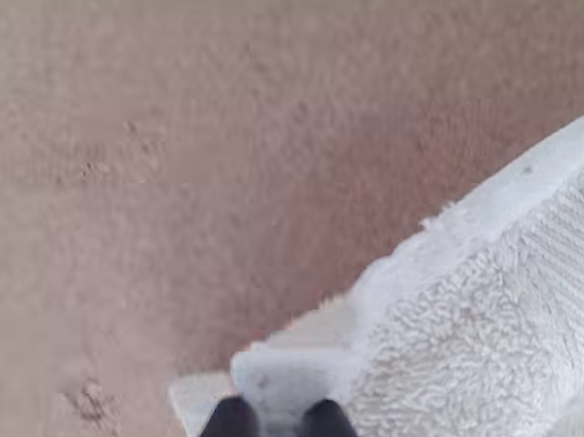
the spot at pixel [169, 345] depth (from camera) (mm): 202
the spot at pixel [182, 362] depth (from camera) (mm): 202
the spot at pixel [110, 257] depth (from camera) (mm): 201
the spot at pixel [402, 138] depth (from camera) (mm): 209
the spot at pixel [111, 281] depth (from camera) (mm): 201
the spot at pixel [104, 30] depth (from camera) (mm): 202
